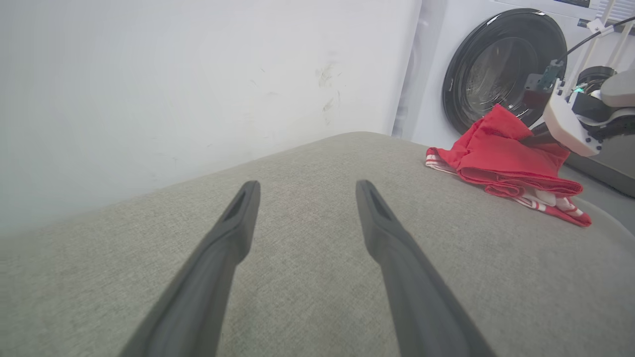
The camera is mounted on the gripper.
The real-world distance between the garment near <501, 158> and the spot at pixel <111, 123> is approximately 0.572 m.
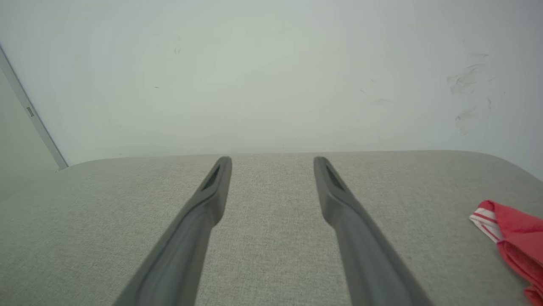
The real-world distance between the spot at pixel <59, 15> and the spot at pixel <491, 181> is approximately 1.128 m.
